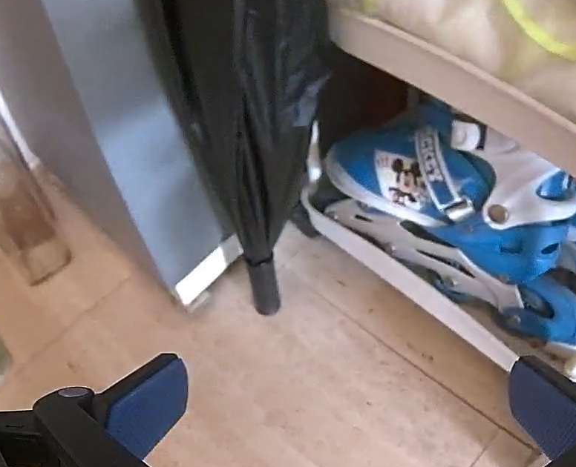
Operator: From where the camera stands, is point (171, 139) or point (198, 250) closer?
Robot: point (171, 139)
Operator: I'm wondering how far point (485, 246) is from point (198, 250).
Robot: 0.298 m
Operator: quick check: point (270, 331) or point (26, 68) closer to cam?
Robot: point (26, 68)
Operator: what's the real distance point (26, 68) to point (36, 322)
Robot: 0.344 m
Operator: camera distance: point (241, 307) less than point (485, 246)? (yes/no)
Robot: no
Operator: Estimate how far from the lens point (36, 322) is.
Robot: 0.671 m
